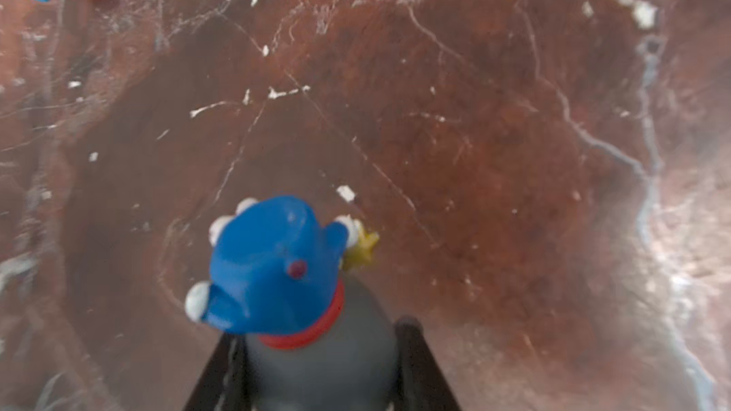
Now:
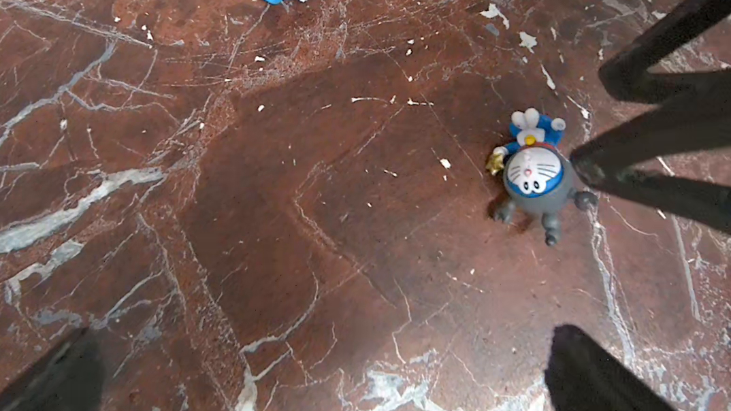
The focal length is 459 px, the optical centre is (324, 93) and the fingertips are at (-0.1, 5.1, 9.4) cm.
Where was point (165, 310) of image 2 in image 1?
[79, 410]
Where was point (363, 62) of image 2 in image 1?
[194, 44]
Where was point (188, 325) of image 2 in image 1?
out of view
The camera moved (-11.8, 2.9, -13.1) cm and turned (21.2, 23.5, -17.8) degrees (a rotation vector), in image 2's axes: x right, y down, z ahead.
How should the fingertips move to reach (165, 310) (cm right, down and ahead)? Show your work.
Same point in image 1: (79, 410)
Lens distortion: small
Corrected for the turn = (79, 410) rotated by (-21.2, -23.5, 17.8) degrees = (-897, 907)
Shift in x = -897 - 165 = -1062 px
Pixels from centre = -897 - 324 = -1221 px
Depth = (focal length × move right - pixels from centre × move ahead) / shift = (459 × (-11.8) - (-1221) × (-13.1)) / (-1062) = (-5416.2 - 15995.1) / (-1062) = -21411.3 / (-1062) = 20.2 cm
Right of the camera ≈ -7.0 cm
Down from the camera ≈ 9.0 cm
Offset = (right, down, depth) - fingertips = (-7.0, 9.0, 20.2) - (-0.1, 5.1, 9.4) = (-6.9, 3.9, 10.8) cm
Between the fingers? no
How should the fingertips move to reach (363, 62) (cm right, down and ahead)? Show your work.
Same point in image 1: (194, 44)
Lens distortion: small
Corrected for the turn = (194, 44) rotated by (-21.2, -23.5, 17.8) degrees = (-55, 142)
Shift in x = -55 - 363 = -418 px
Pixels from centre = -55 - 324 = -379 px
Depth = (focal length × move right - pixels from centre × move ahead) / shift = (459 × (-11.8) - (-379) × (-13.1)) / (-418) = (-5416.2 - 4964.9) / (-418) = -10381.1 / (-418) = 24.8 cm
Right of the camera ≈ 2.1 cm
Down from the camera ≈ -1.5 cm
Offset = (right, down, depth) - fingertips = (2.1, -1.5, 24.8) - (-0.1, 5.1, 9.4) = (2.2, -6.6, 15.4) cm
Between the fingers? no
